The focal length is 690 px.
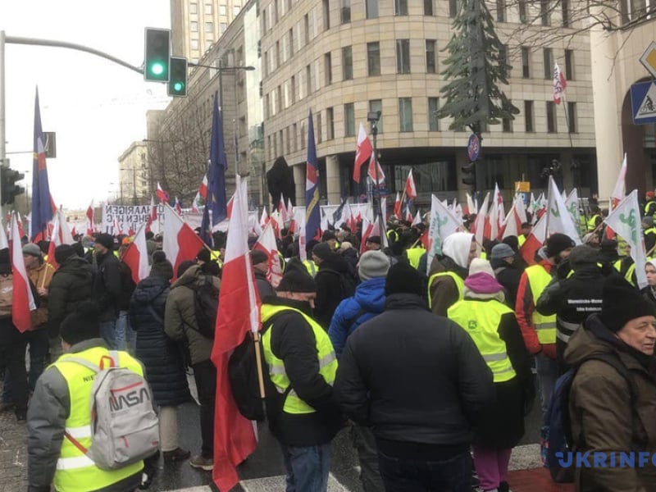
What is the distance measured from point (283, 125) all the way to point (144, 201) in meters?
15.5

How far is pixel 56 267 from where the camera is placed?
9.36 meters

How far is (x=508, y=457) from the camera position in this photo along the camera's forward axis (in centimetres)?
501

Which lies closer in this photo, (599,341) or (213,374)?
(599,341)

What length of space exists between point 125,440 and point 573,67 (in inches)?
2004

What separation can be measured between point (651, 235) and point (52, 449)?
10.3 metres

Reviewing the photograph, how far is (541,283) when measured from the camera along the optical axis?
6.28m

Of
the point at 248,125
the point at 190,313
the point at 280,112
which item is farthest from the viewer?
the point at 248,125

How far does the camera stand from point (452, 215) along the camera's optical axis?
31.2 ft

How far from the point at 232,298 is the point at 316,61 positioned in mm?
45012

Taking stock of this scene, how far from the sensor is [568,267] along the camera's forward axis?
6.46 meters

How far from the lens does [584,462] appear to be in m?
3.00

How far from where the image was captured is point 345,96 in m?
45.2

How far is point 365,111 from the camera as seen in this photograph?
4474cm

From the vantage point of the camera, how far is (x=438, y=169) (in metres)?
48.3

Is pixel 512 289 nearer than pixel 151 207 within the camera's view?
Yes

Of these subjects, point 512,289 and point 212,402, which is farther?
point 512,289

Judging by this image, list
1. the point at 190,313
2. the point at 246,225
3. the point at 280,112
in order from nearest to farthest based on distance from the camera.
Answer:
the point at 246,225 → the point at 190,313 → the point at 280,112

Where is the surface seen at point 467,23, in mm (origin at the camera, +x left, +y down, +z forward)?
(-4887, -7811, 24731)

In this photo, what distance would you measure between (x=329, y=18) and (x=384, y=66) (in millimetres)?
5495

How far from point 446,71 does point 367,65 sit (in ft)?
58.0

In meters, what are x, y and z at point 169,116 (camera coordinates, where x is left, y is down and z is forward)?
(16.04, -13.14, 69.38)

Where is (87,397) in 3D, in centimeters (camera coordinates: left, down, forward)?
(131, 82, 370)
